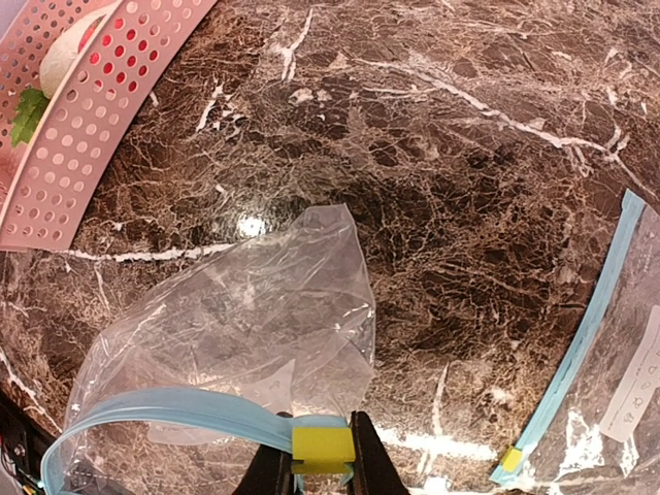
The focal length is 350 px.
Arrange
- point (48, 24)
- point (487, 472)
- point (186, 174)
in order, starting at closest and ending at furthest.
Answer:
point (487, 472)
point (186, 174)
point (48, 24)

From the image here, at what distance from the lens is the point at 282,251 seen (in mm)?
211

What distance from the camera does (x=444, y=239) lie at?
193 millimetres

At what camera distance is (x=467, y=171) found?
19.4cm

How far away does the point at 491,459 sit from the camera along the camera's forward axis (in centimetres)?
17.0

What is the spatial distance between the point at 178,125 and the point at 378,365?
217 mm

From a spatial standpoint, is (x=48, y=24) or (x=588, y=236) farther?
(x=48, y=24)

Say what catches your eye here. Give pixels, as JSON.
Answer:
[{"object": "clear zip-top bag", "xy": [236, 330]}]

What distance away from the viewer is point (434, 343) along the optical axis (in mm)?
187

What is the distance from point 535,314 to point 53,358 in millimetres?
381

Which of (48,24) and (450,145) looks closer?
(450,145)

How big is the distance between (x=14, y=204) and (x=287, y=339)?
0.210 m

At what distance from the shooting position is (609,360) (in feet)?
0.520

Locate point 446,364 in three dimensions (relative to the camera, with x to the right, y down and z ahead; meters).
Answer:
(0.071, 0.066, 0.184)

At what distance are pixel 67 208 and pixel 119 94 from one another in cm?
9.9

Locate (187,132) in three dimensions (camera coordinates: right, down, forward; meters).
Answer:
(-0.098, -0.085, 0.238)

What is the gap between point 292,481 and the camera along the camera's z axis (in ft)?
0.203

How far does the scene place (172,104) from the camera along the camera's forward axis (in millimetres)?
245
